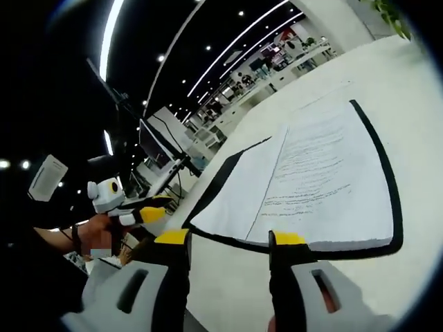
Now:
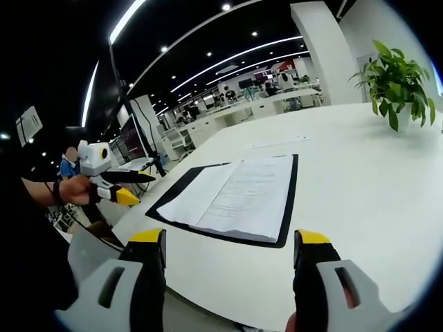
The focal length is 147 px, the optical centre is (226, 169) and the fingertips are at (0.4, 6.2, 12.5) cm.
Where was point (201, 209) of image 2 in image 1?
[251, 209]
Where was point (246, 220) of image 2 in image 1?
[333, 213]
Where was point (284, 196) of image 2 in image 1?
[374, 152]
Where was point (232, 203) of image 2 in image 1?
[298, 188]
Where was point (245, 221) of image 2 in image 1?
[333, 216]
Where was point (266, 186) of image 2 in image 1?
[341, 146]
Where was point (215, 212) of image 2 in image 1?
[274, 211]
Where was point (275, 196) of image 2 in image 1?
[364, 156]
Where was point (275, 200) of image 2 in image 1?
[369, 162]
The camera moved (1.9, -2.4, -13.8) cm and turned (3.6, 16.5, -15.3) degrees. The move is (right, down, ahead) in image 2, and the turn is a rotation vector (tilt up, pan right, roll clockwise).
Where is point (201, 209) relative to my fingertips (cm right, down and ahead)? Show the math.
Same point in image 1: (251, 209)
Lens distortion: too large to triangulate
Depth: about 36.9 cm
Right of the camera: about -6.7 cm
Down from the camera: about 10.3 cm
Offset = (right, down, depth) - fingertips = (-6.7, 10.3, 36.9) - (0.4, 6.2, 12.5) = (-7.1, 4.1, 24.4) cm
If I closed now, would that point be between the fingertips? no
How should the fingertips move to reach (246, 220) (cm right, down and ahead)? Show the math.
Same point in image 1: (333, 213)
Lens distortion: too large to triangulate
Depth: about 27.5 cm
Right of the camera: about 3.8 cm
Down from the camera: about 10.0 cm
Offset = (right, down, depth) - fingertips = (3.8, 10.0, 27.5) - (0.4, 6.2, 12.5) = (3.4, 3.8, 15.0) cm
If I closed now, would that point be between the fingertips? no
